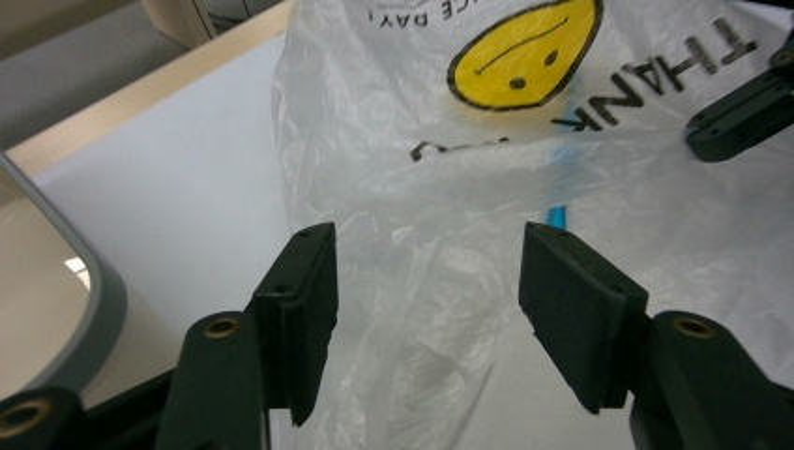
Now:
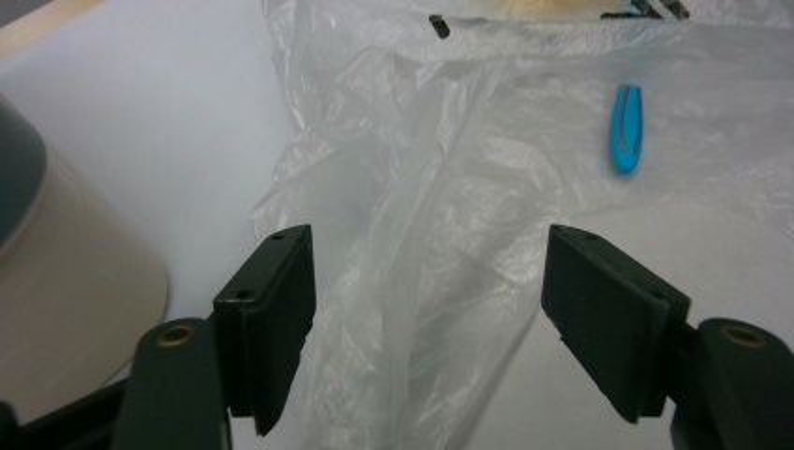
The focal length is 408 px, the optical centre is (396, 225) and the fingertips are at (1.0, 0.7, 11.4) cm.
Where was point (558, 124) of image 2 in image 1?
[503, 235]
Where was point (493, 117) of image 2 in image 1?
[454, 228]
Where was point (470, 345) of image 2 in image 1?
[428, 428]
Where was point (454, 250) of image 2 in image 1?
[419, 343]
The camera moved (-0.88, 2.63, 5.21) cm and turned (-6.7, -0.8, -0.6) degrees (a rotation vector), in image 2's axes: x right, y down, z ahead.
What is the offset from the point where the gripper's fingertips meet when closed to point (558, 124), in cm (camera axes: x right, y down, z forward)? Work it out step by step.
In image 1: (503, 235)
Lens distortion: small
Corrected for the turn = (503, 235) rotated by (6.7, 0.8, 0.6) degrees = (510, 188)
Parallax in y = 188 - 124 = 64 px
Pixels from centre = 188 - 225 = -37 px
Depth = (focal length * move down - pixels from centre * move ahead) / parallax = (408 * 2.63 - (-37) * 5.21) / 64 = (1073.04 - (-192.77)) / 64 = 1265.81 / 64 = 19.8 cm
Right of the camera = (x - centre x) * depth / focal length = (558 - 396) * 19.8 / 408 = 7.9 cm
Down from the camera = (y - centre y) * depth / focal length = (124 - 225) * 19.8 / 408 = -4.9 cm
Offset = (right, down, depth) - fingertips = (7.9, -4.9, 19.8) - (1.0, 0.7, 11.4) = (6.9, -5.6, 8.4) cm
Between the fingers? no
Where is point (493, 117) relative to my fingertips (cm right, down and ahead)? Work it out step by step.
In image 1: (454, 228)
Lens distortion: small
Corrected for the turn = (454, 228) rotated by (6.7, 0.8, 0.6) degrees = (460, 181)
Parallax in y = 181 - 117 = 64 px
Pixels from centre = 181 - 225 = -44 px
Depth = (focal length * move down - pixels from centre * move ahead) / parallax = (408 * 2.63 - (-44) * 5.21) / 64 = (1073.04 - (-229.24)) / 64 = 1302.28 / 64 = 20.3 cm
Right of the camera = (x - centre x) * depth / focal length = (493 - 396) * 20.3 / 408 = 4.8 cm
Down from the camera = (y - centre y) * depth / focal length = (117 - 225) * 20.3 / 408 = -5.4 cm
Offset = (right, down, depth) - fingertips = (4.8, -5.4, 20.3) - (1.0, 0.7, 11.4) = (3.8, -6.1, 8.9) cm
Between the fingers? no
